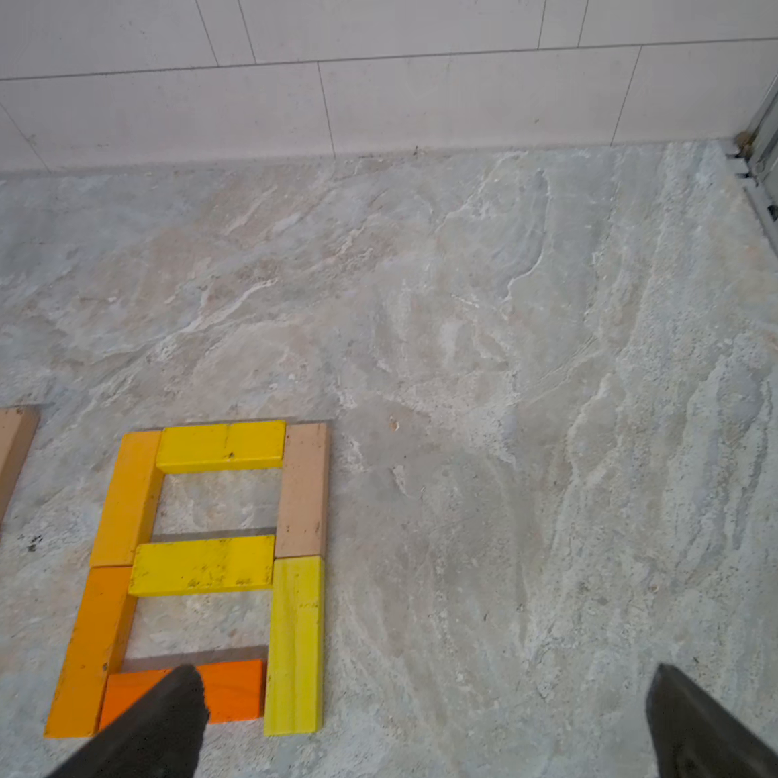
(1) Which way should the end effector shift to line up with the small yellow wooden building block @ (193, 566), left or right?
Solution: Left.
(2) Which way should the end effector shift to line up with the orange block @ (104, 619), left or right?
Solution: Left.
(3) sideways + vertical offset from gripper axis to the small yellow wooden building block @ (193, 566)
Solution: 14.7cm to the left, 11.6cm down.
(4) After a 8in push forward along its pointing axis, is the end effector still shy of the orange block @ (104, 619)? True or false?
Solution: False.
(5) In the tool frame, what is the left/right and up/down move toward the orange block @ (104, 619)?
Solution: 19.6cm to the left, 13.6cm down.
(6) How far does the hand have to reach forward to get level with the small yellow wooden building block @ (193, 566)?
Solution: 15.9cm.
